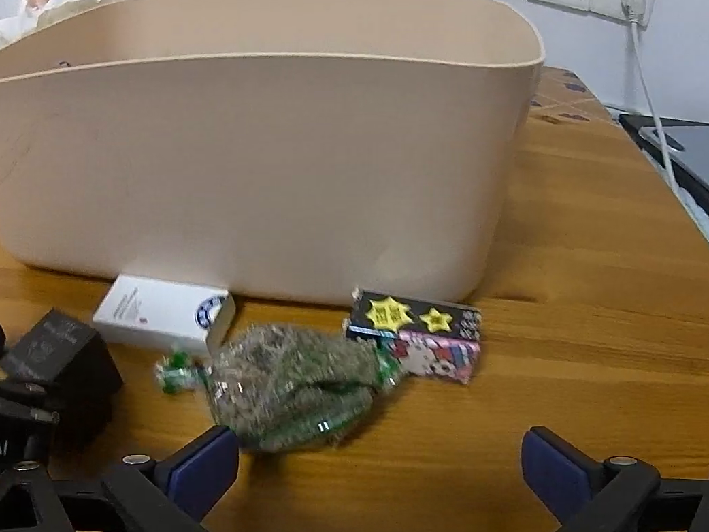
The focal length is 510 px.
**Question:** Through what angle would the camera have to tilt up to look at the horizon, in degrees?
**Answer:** 38

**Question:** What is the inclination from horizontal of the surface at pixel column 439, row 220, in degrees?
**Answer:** 86

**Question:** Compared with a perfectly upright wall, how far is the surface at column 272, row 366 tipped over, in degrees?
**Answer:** 68

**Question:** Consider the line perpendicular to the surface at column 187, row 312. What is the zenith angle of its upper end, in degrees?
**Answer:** 2

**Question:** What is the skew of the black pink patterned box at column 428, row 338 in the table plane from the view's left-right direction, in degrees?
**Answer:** 13

